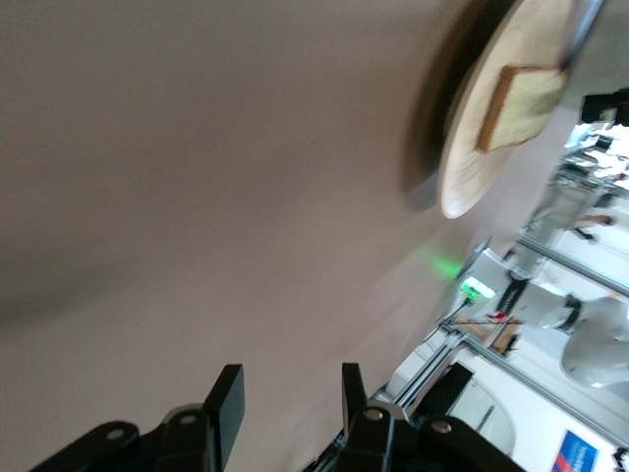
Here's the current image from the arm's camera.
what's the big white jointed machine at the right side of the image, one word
robot
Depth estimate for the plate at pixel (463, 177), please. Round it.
20 in.
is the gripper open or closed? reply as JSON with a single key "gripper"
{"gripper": "open"}
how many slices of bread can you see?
just one
